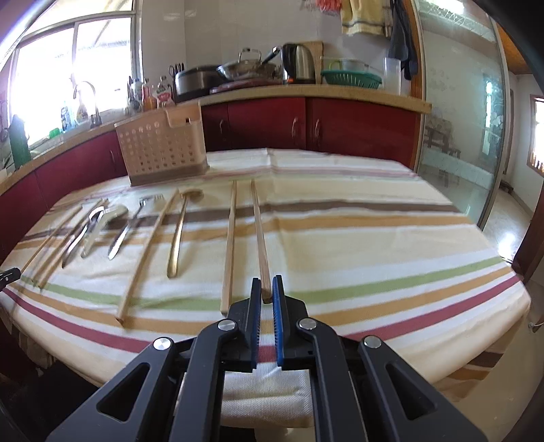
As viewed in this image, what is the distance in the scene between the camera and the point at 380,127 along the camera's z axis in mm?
532

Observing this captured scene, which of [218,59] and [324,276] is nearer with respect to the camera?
[324,276]

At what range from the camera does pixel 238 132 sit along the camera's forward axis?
818mm

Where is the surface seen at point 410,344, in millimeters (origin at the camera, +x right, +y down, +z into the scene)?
(102, 79, 104)

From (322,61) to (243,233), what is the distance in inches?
40.89

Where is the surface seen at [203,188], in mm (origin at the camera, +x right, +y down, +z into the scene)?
(-102, -73, 329)

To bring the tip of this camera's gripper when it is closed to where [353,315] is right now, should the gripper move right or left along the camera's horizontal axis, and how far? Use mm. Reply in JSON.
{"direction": "right", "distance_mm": 63}

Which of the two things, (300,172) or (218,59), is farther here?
(218,59)

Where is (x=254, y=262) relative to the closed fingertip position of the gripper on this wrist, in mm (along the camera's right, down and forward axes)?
(-11, -10, 55)

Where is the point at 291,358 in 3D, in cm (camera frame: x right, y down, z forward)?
(1.0, 4.6, 6.5)

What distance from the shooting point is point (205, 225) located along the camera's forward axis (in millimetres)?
238

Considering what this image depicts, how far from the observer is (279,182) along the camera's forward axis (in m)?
0.324

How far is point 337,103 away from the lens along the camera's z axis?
1.825 feet

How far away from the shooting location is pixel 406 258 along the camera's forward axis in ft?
0.567

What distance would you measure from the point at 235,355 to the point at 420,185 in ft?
1.404

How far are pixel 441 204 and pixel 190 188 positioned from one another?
0.439 m

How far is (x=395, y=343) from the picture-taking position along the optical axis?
4.25 inches

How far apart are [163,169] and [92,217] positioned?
0.173 m

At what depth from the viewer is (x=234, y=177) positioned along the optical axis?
35.5 centimetres

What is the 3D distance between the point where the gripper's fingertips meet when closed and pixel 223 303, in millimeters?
41

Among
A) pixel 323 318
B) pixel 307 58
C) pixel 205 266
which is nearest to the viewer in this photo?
pixel 323 318

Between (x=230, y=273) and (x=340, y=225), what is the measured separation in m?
0.131

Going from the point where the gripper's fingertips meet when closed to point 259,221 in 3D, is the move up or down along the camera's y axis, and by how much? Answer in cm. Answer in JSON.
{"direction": "up", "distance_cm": 4.9}

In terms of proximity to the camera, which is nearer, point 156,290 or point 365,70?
point 156,290

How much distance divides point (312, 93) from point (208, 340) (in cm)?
73.1

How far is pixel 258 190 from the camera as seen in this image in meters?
0.302

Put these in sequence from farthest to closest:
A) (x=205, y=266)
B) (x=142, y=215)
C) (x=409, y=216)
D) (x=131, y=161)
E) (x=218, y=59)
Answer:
(x=218, y=59), (x=131, y=161), (x=142, y=215), (x=409, y=216), (x=205, y=266)
